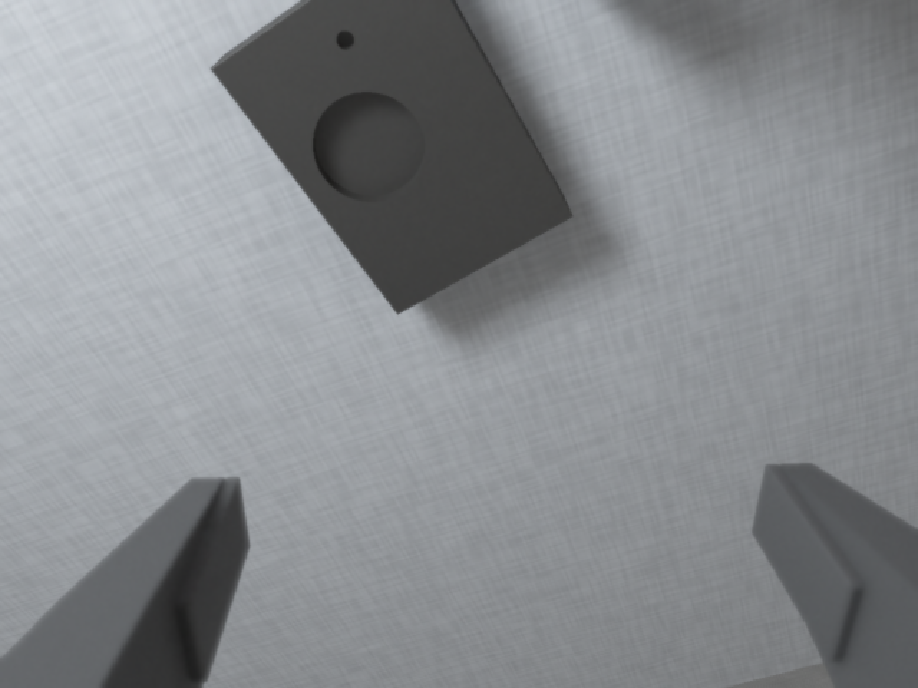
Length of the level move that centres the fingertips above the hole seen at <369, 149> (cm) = 3
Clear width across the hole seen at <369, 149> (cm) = 4
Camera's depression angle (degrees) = 58
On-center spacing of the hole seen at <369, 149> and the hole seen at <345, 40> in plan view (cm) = 4
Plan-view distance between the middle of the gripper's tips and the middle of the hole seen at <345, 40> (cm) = 5
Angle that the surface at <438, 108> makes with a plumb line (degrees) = 90
